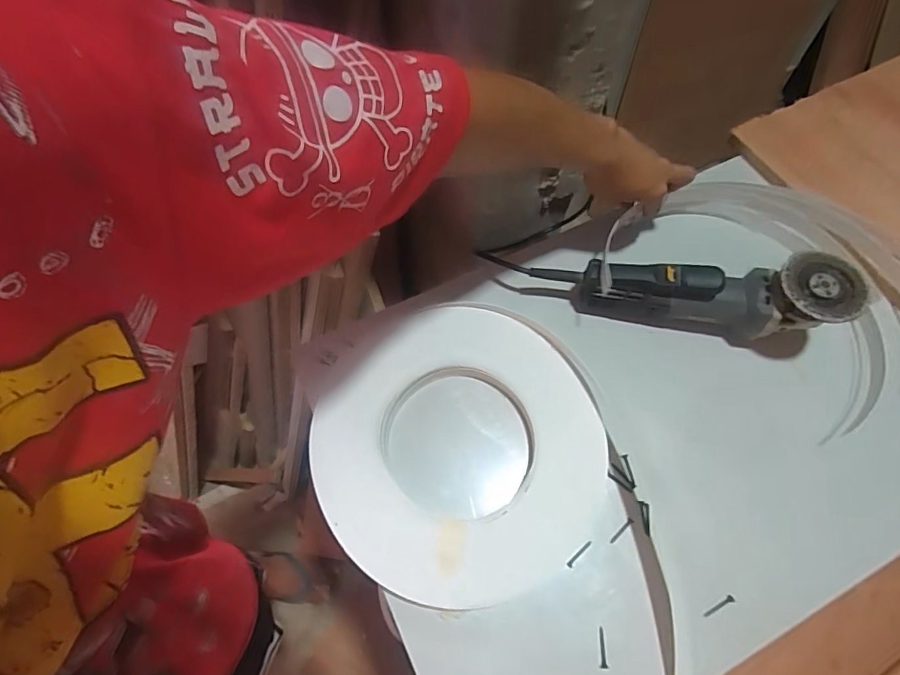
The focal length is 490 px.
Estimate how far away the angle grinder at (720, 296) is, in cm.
55.8
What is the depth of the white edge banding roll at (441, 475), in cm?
52.6
